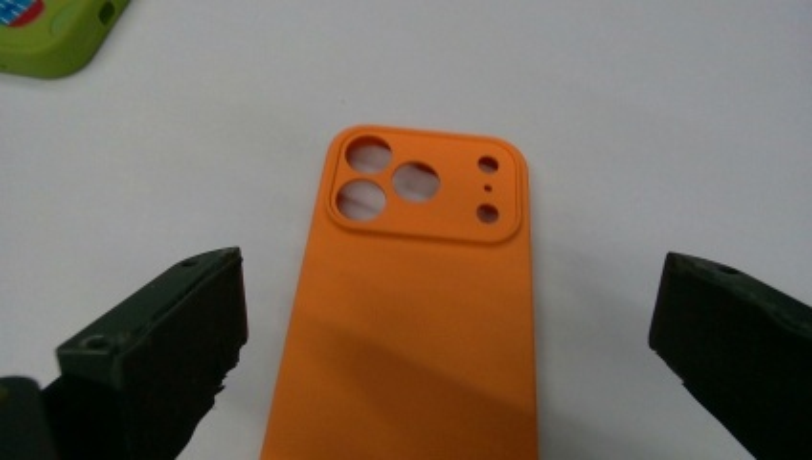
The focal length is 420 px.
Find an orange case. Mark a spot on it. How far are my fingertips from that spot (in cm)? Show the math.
Where the fingertips would meet: at (438, 254), depth ≈ 11.2 cm
Orange case: at (406, 380), depth ≈ 12.1 cm
Ahead = object depth - fingertip depth = 12.1 - 11.2 = 0.9 cm
Right of the fingertips ≈ -0.9 cm
Down from the fingertips ≈ 3.7 cm
Straight-line distance = sqrt(ahead^2 + right^2 + down^2) = sqrt(0.9^2 + (-0.9)^2 + 3.7^2) = 3.9 cm
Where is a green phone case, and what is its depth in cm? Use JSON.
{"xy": [48, 45], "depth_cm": 17.0}
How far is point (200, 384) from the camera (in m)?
0.070
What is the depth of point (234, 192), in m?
0.157
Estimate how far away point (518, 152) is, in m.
0.158
